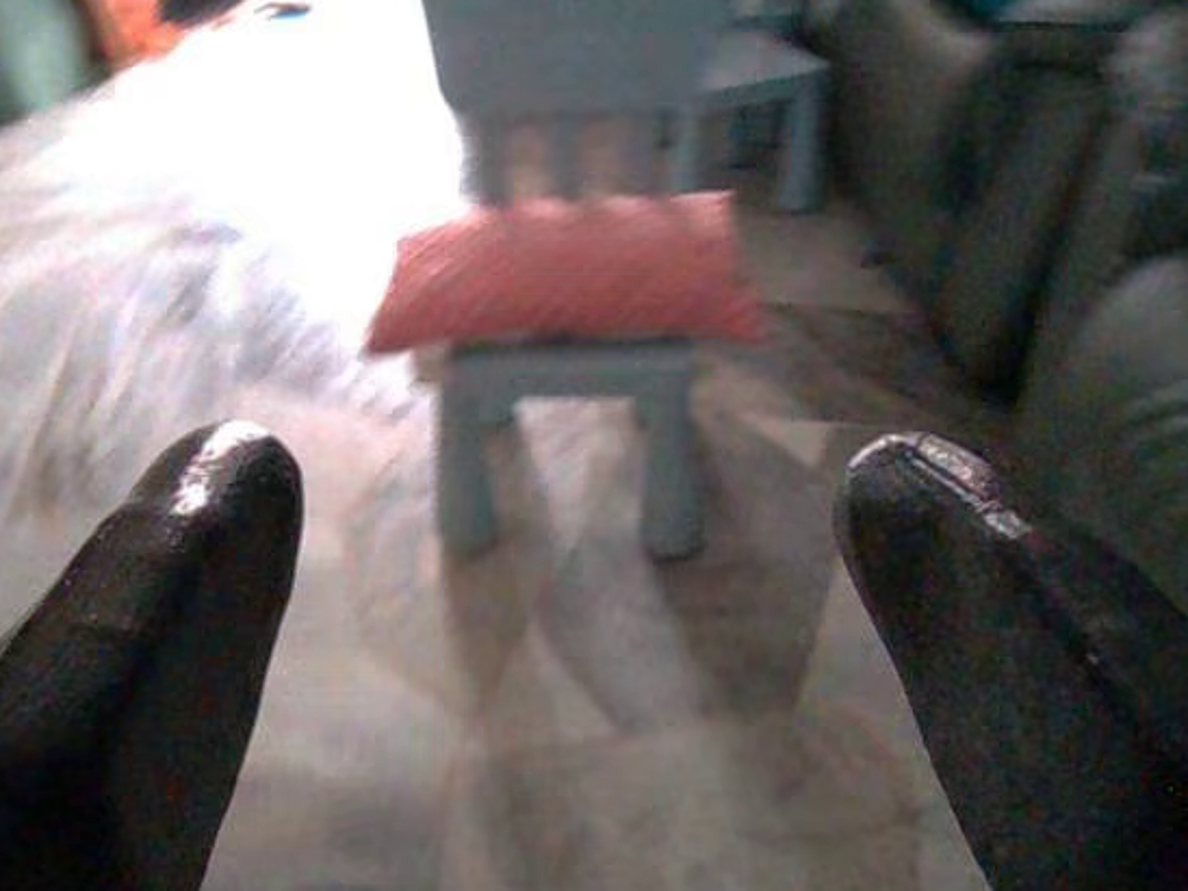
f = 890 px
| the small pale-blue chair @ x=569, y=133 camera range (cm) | 111 |
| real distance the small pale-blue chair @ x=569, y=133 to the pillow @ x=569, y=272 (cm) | 24 |
